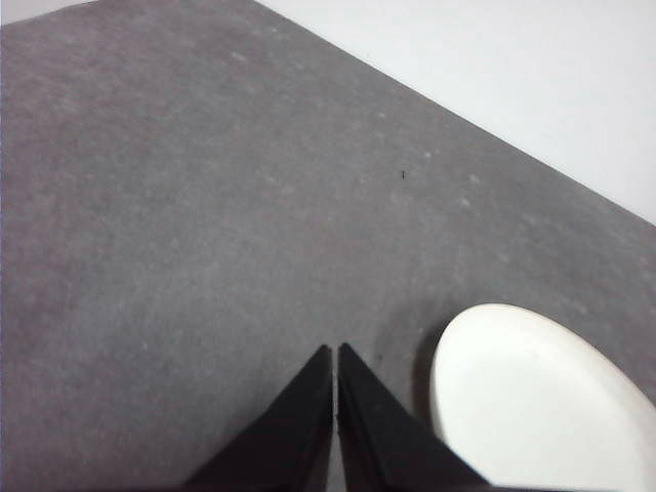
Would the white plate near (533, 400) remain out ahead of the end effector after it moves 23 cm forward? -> No.
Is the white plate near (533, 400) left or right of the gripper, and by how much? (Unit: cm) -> Right by 13.4 cm.
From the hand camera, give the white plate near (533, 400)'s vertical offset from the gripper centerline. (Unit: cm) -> Down by 13.9 cm.
